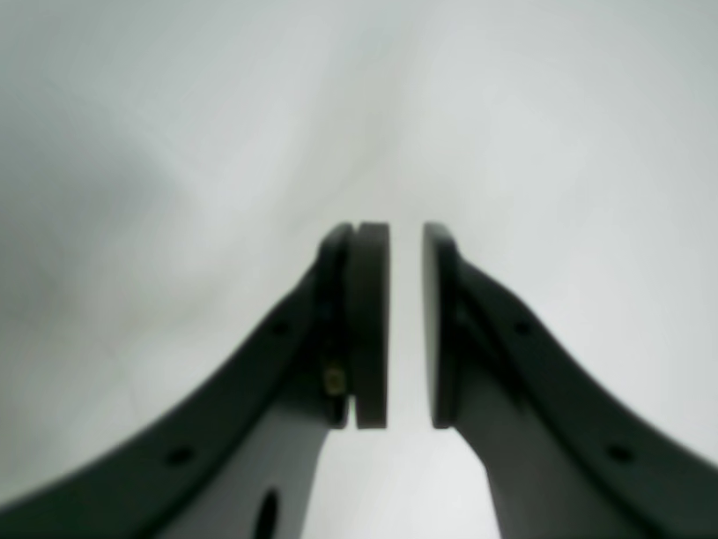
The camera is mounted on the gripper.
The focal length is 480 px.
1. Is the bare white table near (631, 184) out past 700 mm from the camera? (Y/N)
N
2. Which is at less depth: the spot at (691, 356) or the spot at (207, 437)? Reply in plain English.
Should be the spot at (207, 437).
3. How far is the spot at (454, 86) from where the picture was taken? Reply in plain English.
The spot at (454, 86) sits about 280 mm away.
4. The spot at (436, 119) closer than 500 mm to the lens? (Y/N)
Y
